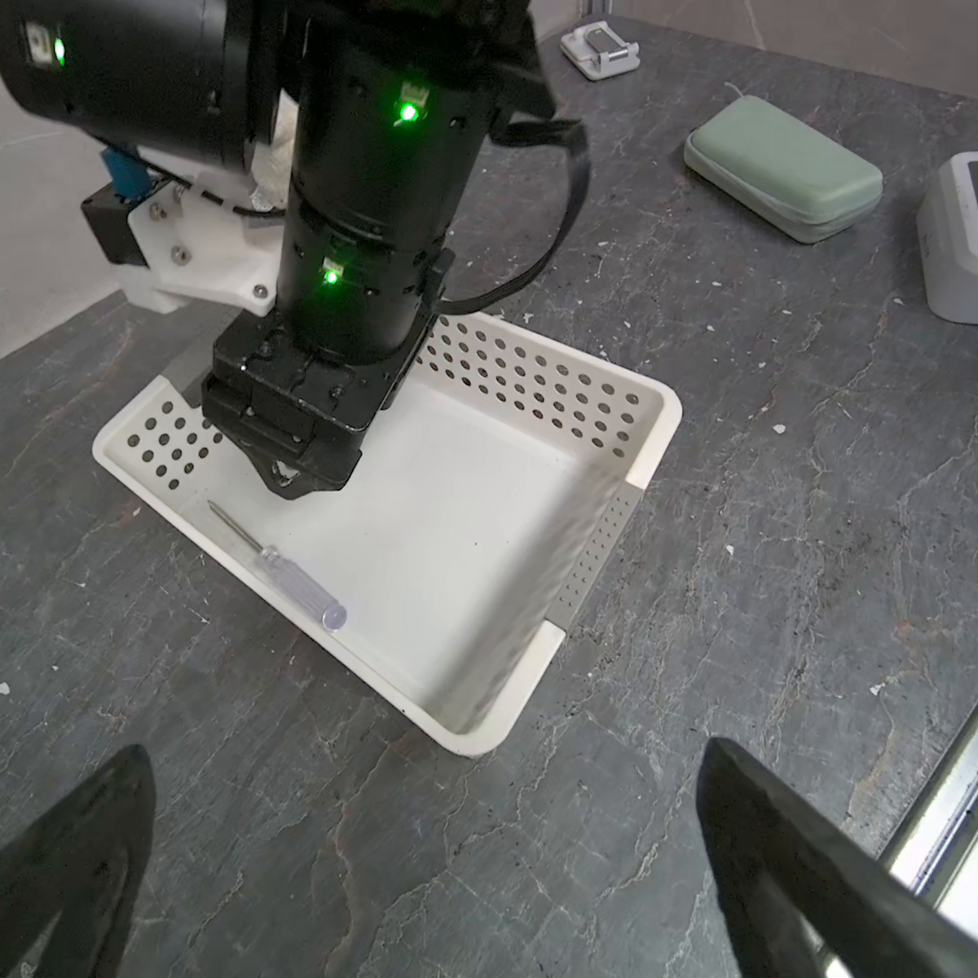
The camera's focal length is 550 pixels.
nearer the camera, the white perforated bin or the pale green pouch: white perforated bin
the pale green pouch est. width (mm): 87
